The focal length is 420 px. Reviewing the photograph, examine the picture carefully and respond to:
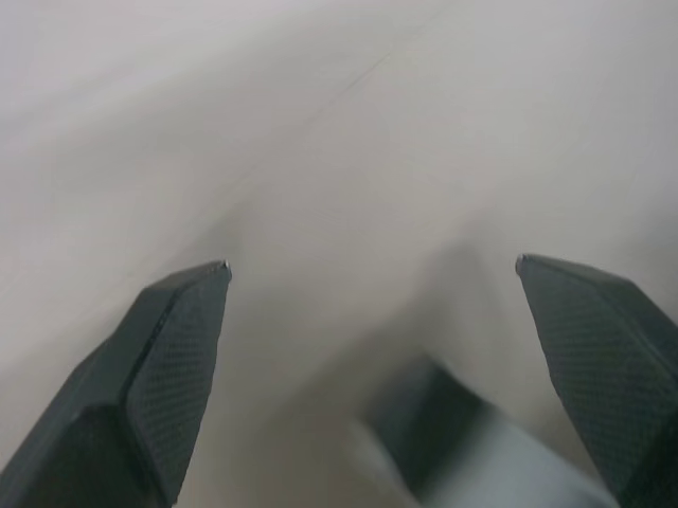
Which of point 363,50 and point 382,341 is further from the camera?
point 363,50

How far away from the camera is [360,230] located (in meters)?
0.13

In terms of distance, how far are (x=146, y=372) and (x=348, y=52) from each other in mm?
152

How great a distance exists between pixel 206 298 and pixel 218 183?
2.47 inches

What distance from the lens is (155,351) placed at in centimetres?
6.3

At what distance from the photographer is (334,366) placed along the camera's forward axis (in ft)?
0.34

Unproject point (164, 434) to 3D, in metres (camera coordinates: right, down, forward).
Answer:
(-0.027, 0.028, 0.065)

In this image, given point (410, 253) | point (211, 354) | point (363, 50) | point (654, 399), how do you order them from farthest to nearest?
point (363, 50) → point (410, 253) → point (211, 354) → point (654, 399)

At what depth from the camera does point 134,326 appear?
65 mm

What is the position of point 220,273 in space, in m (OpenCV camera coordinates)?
(-0.027, 0.004, 0.093)

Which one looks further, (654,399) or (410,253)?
(410,253)

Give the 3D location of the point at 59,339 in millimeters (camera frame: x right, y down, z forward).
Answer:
(-74, 22, 109)

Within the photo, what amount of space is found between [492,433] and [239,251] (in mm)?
81

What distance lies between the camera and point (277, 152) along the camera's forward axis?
144 mm

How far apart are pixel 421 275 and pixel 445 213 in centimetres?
2.4

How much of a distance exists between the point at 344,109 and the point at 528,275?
0.09m

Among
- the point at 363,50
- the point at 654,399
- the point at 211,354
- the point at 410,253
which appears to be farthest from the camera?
the point at 363,50

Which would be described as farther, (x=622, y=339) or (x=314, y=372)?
(x=314, y=372)

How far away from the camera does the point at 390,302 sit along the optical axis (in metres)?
0.12

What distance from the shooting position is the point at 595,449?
0.07 m

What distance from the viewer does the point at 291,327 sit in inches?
4.35

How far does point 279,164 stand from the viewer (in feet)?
0.46
